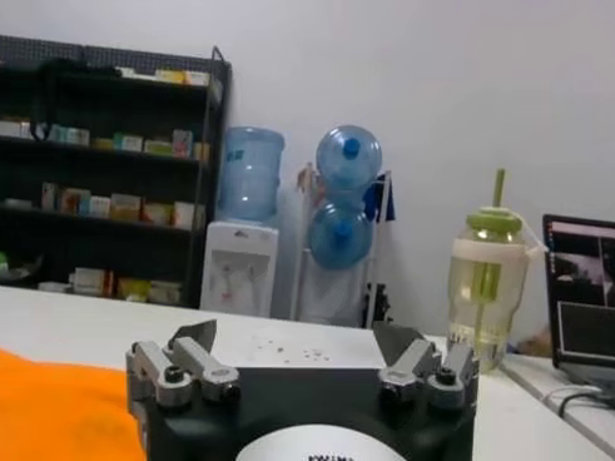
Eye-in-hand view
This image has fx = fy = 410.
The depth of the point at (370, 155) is 164 centimeters.
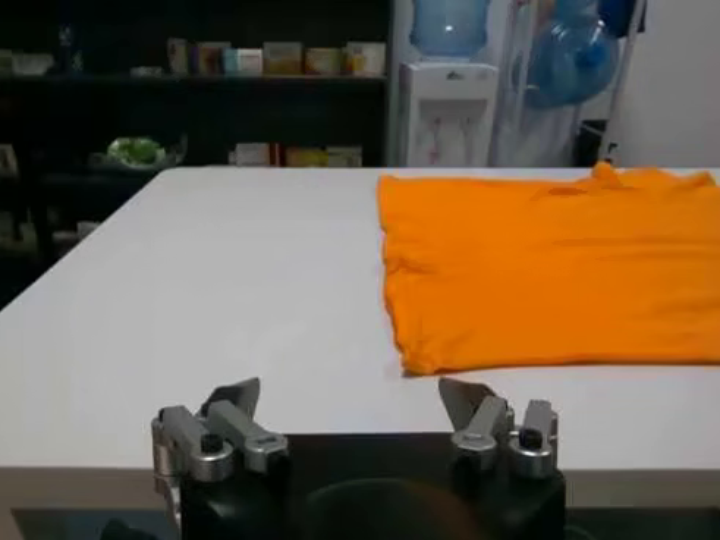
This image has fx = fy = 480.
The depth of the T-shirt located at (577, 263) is 48 centimeters.
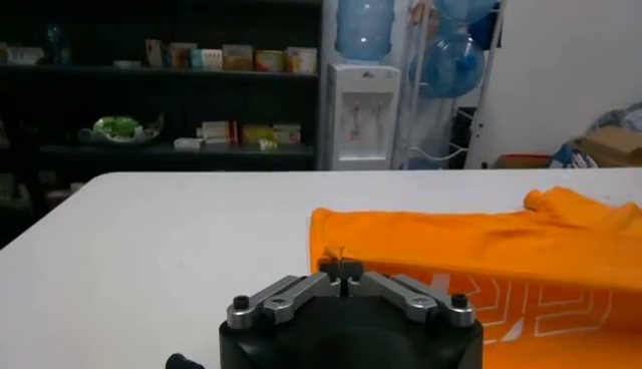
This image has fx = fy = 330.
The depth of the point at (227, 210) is 46 centimeters.
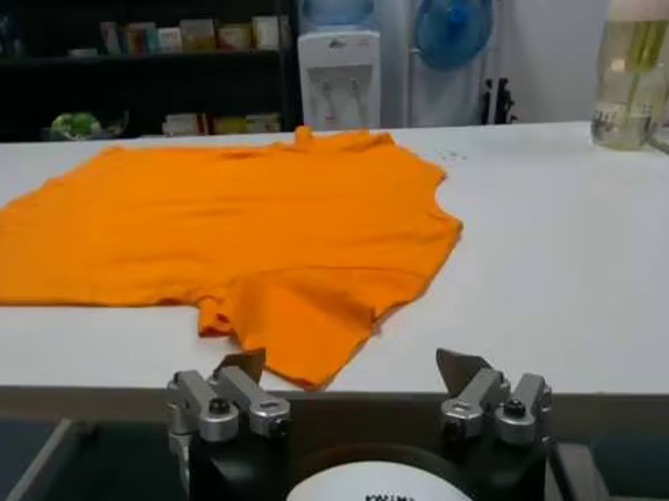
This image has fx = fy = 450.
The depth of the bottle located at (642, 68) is 58 centimeters.
